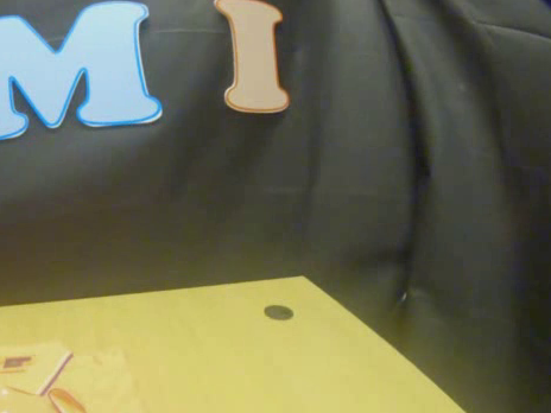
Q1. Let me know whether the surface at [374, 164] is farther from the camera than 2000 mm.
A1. No

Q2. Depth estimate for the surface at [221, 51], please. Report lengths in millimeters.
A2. Close to 685 mm.

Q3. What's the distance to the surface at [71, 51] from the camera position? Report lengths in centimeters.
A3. 56.8 cm, roughly.

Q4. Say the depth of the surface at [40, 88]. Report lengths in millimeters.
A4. Depth: 552 mm.

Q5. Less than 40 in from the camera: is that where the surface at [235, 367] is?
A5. Yes

